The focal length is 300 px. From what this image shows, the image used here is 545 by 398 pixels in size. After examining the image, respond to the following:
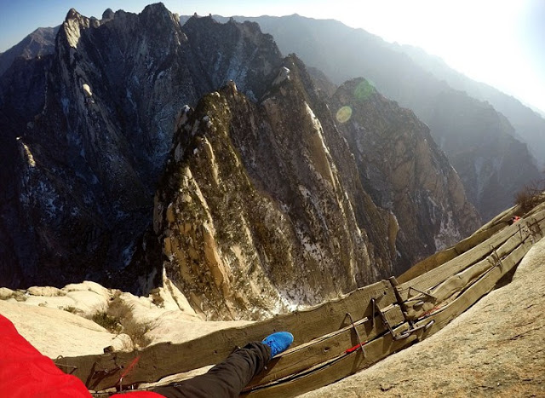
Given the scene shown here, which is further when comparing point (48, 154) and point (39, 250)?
point (48, 154)

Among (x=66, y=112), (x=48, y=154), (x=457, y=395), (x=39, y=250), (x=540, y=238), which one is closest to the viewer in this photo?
(x=457, y=395)

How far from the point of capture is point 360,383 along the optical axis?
2.77 metres

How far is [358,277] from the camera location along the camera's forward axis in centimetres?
3044

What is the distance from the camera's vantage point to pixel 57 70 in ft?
159

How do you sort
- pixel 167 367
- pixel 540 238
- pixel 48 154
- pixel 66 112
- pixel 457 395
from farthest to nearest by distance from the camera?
pixel 66 112
pixel 48 154
pixel 540 238
pixel 167 367
pixel 457 395

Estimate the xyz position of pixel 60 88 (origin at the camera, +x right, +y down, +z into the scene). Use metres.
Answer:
(-33.26, -17.40, 47.41)

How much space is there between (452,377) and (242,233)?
60.1 ft

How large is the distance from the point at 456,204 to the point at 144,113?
186 feet

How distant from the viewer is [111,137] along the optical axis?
42031 millimetres

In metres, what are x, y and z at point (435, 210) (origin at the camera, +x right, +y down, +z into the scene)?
(28.21, 2.06, 52.19)

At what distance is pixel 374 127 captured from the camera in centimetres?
5500

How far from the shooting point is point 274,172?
26.9 meters

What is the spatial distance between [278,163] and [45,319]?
74.5 ft

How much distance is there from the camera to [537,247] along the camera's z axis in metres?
5.05

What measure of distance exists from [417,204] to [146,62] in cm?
5129

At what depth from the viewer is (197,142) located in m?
20.4

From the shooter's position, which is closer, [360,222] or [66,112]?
[360,222]

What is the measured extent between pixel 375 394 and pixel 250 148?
81.7 feet

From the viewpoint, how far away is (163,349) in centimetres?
348

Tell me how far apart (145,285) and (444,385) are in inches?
641

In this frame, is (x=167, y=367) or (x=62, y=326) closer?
(x=167, y=367)

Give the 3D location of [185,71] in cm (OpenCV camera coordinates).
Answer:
(-1404, -2055, 4853)
